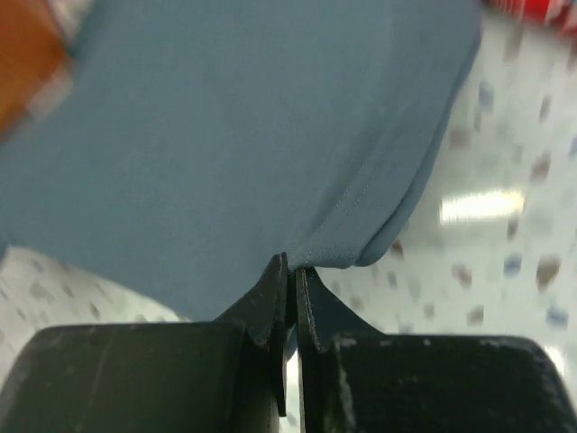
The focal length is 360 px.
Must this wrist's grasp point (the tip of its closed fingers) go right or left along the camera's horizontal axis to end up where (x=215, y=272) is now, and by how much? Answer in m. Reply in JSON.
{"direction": "left", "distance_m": 0.086}

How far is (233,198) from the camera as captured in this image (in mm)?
387

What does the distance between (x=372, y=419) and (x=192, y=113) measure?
1.440 feet

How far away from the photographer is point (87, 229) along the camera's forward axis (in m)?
0.46

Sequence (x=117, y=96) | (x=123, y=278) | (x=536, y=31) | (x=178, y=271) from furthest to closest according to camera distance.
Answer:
(x=117, y=96) > (x=123, y=278) > (x=178, y=271) > (x=536, y=31)

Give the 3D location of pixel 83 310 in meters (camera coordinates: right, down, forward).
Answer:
(-0.287, 0.120, 0.475)

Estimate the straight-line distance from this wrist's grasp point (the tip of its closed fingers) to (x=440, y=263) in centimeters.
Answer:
21.9

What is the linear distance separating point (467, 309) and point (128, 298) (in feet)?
1.28

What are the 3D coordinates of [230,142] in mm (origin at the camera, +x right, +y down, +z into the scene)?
(-73, -88, 394)

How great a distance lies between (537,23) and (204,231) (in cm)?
38.2

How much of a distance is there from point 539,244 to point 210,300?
0.32 m

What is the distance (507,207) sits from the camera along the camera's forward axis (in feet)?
1.01

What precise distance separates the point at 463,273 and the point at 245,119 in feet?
0.88

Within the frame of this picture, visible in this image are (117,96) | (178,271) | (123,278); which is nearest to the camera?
(178,271)

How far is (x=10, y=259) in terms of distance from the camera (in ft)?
1.79

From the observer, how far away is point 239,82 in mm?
394

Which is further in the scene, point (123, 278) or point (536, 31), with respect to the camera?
point (123, 278)

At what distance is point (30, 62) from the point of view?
520 mm

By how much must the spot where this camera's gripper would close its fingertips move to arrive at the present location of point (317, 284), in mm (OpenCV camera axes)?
(8, 1, -42)

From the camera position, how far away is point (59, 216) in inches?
18.55

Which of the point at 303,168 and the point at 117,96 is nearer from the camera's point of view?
the point at 303,168

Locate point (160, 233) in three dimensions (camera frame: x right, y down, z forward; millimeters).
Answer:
(-161, 13, 419)

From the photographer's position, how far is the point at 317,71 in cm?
35.2

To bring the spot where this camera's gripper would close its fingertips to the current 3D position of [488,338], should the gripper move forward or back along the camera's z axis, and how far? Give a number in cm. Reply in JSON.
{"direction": "back", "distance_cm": 11.6}

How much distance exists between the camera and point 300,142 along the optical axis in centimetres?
35.7

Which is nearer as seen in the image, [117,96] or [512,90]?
[512,90]

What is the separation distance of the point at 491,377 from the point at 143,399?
0.03 m
